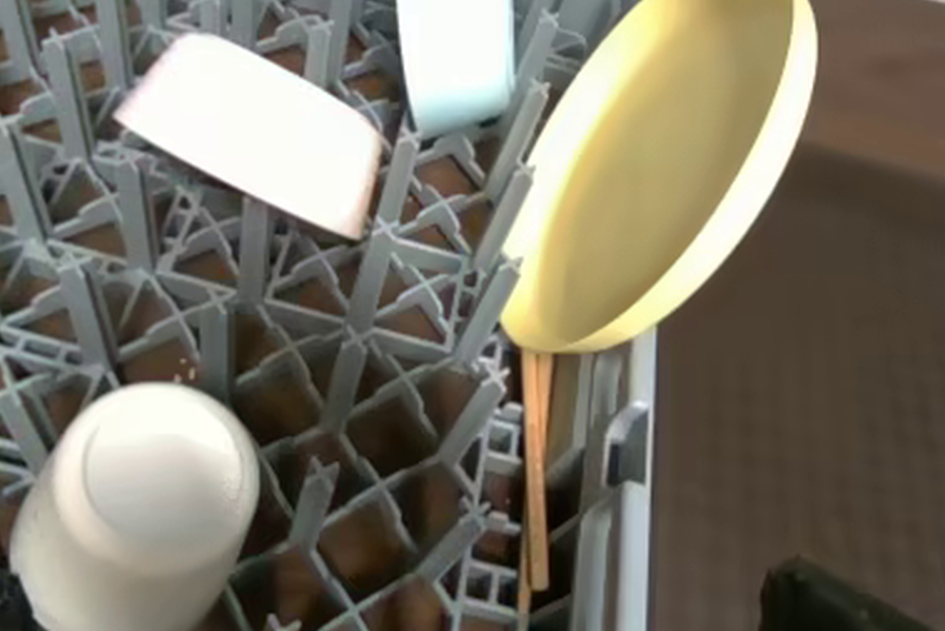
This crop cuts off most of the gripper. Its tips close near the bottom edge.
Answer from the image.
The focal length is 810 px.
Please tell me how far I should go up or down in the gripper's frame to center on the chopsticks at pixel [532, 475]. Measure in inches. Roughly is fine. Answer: Move 6 in down.
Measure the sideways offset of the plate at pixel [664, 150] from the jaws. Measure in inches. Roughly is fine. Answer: Looks like 5 in to the right.
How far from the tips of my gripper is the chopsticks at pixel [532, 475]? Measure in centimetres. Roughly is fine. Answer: Approximately 27 cm.
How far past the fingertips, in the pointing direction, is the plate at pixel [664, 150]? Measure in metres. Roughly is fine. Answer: Close to 0.28 m.
